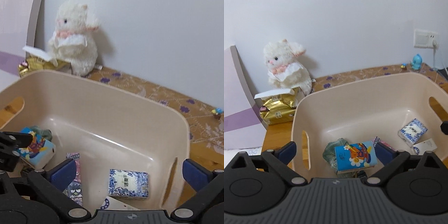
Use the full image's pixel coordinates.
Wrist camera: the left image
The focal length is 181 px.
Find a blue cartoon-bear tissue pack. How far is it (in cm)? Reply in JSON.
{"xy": [38, 146], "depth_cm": 23.7}
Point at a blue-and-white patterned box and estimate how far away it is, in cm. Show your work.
Pixel: (128, 182)
Edge pixels: (108, 182), (148, 186)
Span in pixels = √((148 - 108)² + (186 - 182)²) = 40 px
Physical span ≈ 6.4 cm
Depth = focal length × physical span / span in pixels = 181 × 6.4 / 40 = 29.0 cm
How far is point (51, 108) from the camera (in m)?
0.355
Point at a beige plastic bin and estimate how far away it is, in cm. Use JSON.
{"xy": [90, 95], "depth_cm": 31.1}
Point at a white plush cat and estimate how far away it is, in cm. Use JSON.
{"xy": [75, 39], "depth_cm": 44.6}
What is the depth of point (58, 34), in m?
0.456
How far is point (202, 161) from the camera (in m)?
0.361
